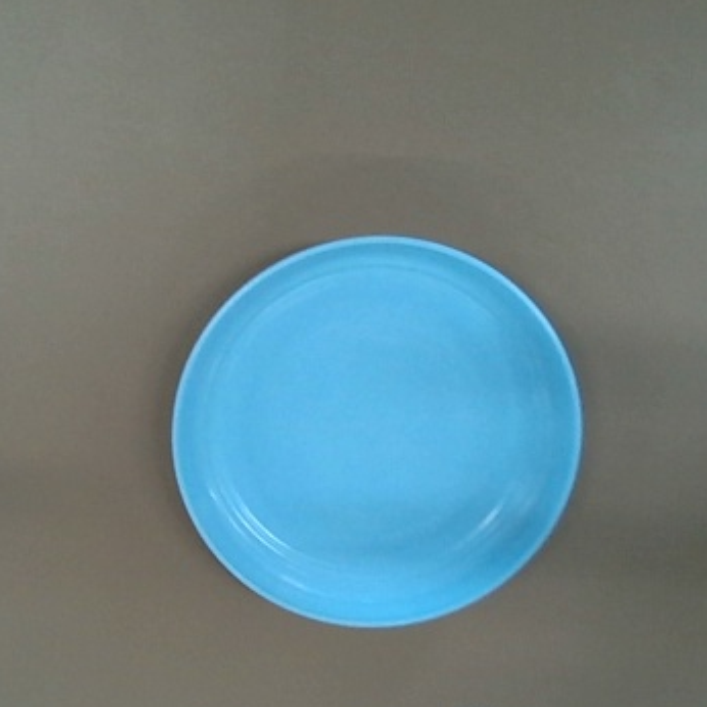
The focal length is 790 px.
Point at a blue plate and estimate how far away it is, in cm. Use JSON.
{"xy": [381, 413], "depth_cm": 40.1}
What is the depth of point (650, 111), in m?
0.36
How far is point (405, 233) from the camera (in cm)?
38.0
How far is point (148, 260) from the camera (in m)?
0.39
